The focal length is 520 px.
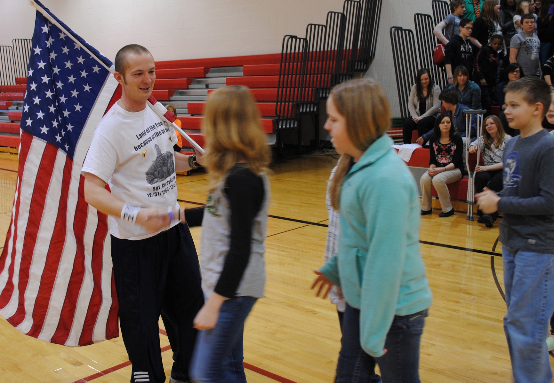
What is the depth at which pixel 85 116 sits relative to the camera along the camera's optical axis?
2.55 metres

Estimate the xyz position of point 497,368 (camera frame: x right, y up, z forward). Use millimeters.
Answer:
(1075, -864, 2522)

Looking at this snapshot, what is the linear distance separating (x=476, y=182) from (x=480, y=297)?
8.07 ft

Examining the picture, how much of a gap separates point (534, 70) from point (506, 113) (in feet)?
18.0

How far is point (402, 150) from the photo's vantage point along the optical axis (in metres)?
6.60

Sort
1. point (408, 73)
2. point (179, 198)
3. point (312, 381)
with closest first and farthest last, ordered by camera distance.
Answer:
point (312, 381)
point (179, 198)
point (408, 73)

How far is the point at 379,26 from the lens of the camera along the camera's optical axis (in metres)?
9.81

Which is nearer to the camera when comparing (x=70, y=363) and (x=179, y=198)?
(x=70, y=363)

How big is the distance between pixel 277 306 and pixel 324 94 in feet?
21.9

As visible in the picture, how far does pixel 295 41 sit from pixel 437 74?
8.24 feet

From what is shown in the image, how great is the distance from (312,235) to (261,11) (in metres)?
7.61

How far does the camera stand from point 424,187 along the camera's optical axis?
19.2ft

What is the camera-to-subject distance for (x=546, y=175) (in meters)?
1.88

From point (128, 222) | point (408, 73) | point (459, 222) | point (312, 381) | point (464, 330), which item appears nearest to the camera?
point (128, 222)

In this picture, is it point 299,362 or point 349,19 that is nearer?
point 299,362

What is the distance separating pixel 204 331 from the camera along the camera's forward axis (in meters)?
1.62

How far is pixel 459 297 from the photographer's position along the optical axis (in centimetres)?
343

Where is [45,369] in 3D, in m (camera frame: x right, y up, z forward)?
(-1.16, -0.90, 2.65)

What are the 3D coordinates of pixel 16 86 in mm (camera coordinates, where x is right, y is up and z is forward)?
(-7757, 3143, 15860)

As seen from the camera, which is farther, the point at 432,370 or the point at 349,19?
the point at 349,19

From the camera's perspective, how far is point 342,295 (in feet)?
6.12

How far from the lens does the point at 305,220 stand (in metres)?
5.60

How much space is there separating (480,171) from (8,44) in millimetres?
16732
